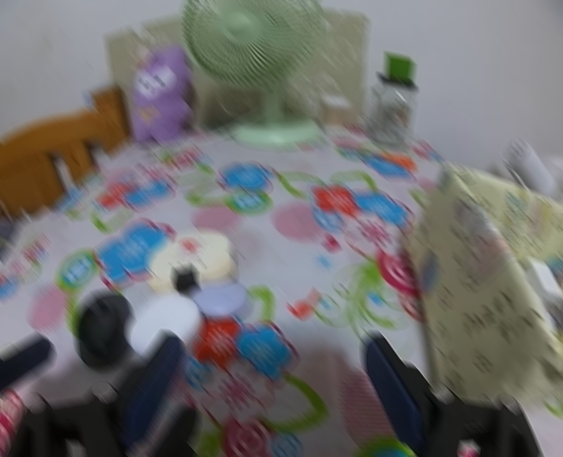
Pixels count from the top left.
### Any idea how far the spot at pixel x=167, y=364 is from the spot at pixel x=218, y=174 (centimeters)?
About 31 centimeters.

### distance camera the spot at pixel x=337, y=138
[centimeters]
About 50 centimeters.

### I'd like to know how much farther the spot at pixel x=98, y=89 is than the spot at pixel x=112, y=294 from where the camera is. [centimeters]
About 31 centimeters.

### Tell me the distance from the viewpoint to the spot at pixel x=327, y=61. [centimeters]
About 51 centimeters.

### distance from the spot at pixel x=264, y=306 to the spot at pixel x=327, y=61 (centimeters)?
About 55 centimeters.

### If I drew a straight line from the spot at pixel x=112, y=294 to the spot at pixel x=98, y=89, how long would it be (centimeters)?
About 60 centimeters.

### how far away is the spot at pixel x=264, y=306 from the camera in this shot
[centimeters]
About 19 centimeters.

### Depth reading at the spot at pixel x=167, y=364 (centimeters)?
About 9 centimeters.

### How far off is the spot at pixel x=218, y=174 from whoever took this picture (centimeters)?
About 37 centimeters.

